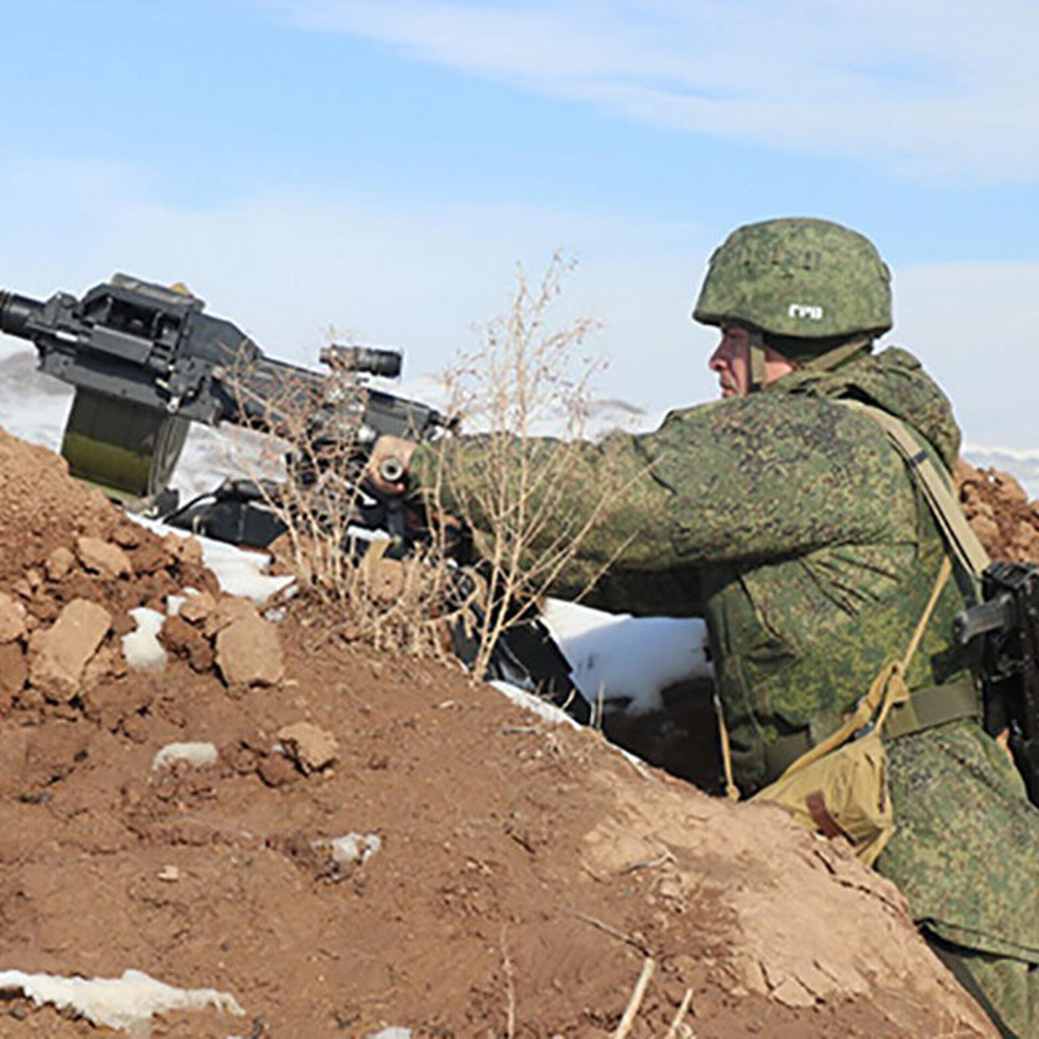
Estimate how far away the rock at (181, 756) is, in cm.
356.6
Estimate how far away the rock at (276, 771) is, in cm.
350.6
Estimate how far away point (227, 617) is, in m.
3.895
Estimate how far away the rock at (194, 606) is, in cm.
389.1
